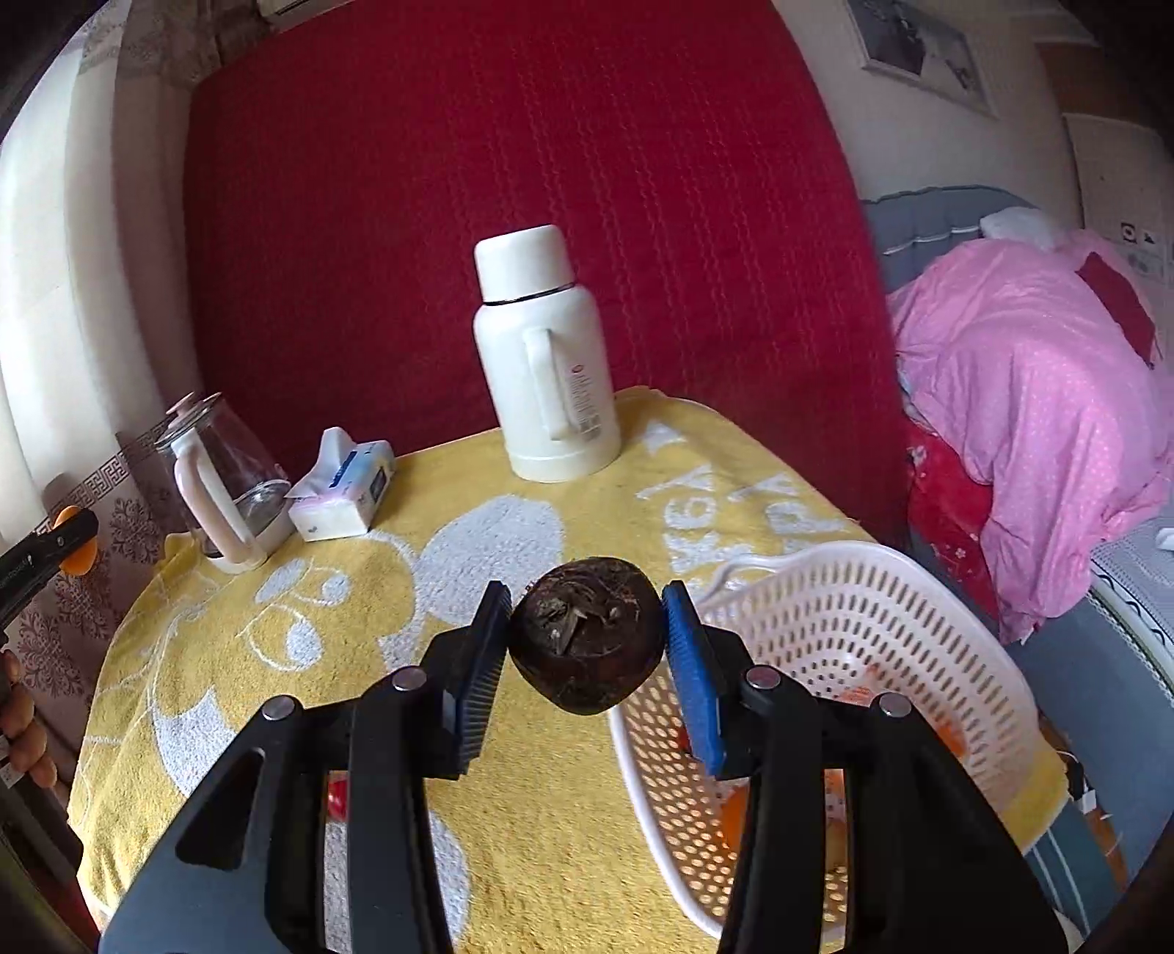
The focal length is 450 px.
Judging by the photo, is the dark fruit at (x=588, y=643) more to the left or more to the right than the basket at (x=844, y=588)?
=> Left
Is the dark fruit at (x=588, y=643) closer to the camera than the basket at (x=844, y=588)? Answer closer if so, farther if not.
=> Closer
Is the dark fruit at (x=588, y=643) too wide to go between the gripper's fingers at their full opening of 3.1 cm?
=> Yes
